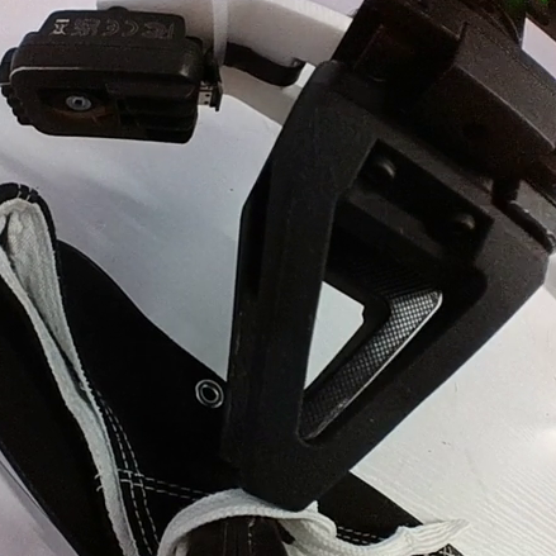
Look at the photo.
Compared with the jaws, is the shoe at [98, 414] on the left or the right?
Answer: left
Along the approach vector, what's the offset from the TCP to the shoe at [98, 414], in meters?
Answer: 0.017
